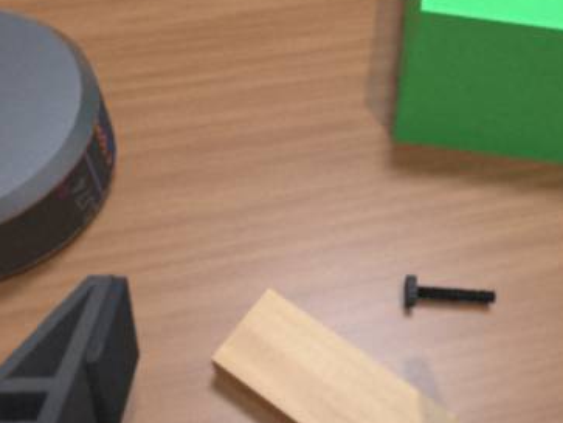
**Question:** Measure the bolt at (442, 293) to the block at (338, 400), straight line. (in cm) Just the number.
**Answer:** 4.6

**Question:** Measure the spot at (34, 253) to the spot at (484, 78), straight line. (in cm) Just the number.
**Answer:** 14.3

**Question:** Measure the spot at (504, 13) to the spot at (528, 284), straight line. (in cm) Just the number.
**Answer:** 11.6

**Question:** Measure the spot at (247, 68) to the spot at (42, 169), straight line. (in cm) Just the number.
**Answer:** 9.2

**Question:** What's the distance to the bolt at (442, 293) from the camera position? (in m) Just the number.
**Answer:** 0.210

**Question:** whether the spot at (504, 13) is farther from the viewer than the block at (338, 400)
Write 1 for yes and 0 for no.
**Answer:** 1

